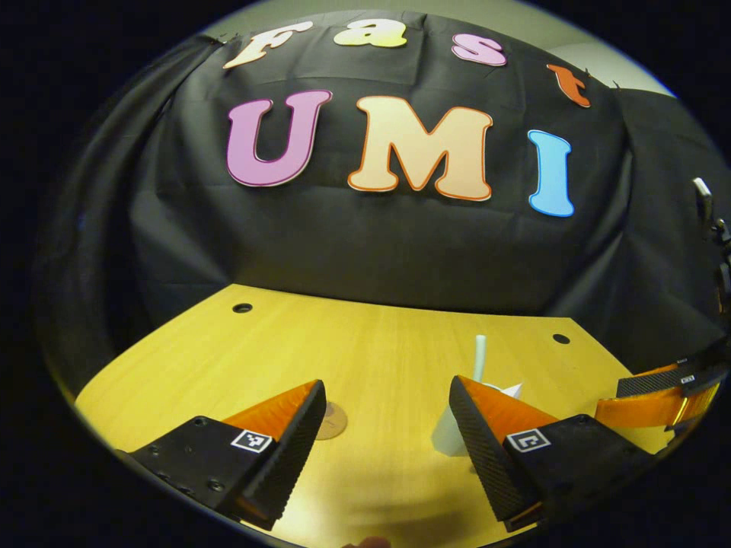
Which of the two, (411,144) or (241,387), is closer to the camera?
(241,387)

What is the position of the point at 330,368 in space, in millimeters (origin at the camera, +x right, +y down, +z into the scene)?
(-65, 185, 389)

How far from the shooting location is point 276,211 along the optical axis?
56.9 centimetres

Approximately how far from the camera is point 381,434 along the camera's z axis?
0.824ft

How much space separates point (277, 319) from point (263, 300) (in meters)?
0.114

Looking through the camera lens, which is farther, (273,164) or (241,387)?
(273,164)

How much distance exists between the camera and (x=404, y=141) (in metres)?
0.482

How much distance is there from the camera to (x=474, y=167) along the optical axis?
487 mm

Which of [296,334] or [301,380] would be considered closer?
[301,380]

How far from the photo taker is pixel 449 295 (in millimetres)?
632

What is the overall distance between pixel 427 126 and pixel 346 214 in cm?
31.6

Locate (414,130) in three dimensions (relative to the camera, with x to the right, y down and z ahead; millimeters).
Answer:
(104, -384, 470)

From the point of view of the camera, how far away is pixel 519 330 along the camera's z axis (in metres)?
0.518

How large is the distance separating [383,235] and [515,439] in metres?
0.552

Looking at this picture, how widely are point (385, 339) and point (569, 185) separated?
672mm

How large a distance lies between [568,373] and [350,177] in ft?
2.286

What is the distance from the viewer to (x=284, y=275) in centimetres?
65.0

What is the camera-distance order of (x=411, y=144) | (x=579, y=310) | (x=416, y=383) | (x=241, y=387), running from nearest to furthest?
(x=241, y=387) → (x=416, y=383) → (x=411, y=144) → (x=579, y=310)

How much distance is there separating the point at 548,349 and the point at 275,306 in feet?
2.260

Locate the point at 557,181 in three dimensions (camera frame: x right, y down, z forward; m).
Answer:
(0.494, -0.286, 0.448)

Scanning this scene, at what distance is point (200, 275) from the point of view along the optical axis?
24.94 inches

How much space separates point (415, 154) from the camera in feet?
1.618

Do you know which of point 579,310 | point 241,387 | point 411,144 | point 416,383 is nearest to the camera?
point 241,387
